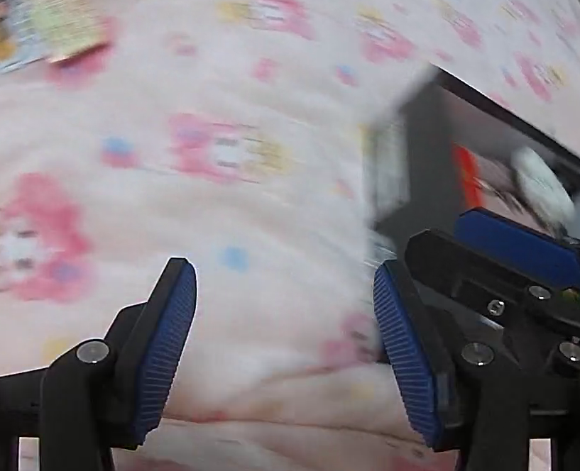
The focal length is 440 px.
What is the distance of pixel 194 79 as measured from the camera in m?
0.344

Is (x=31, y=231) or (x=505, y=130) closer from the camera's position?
(x=31, y=231)

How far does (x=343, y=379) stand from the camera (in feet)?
0.927

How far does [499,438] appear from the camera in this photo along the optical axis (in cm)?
6.1

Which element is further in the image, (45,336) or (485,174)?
(485,174)

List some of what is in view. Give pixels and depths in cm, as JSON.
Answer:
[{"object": "box", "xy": [426, 157], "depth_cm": 33.9}, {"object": "small flat packet", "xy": [28, 15], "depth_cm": 26.8}]

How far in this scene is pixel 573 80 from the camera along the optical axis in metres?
0.578

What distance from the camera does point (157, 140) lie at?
12.06 inches

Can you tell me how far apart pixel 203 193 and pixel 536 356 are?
24.3 centimetres

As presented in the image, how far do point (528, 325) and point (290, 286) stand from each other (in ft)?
0.643

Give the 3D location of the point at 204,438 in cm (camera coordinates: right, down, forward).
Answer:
(-4.6, 11.6, 22.4)

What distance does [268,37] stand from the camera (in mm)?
392

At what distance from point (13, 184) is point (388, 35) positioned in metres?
0.456

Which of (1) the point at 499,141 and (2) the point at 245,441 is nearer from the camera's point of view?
(2) the point at 245,441

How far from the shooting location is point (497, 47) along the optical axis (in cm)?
59.3

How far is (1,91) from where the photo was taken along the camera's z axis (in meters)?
0.248

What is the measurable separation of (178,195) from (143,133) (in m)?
0.061

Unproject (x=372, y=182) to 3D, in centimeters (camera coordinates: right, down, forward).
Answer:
(7.7, -4.8, 39.8)
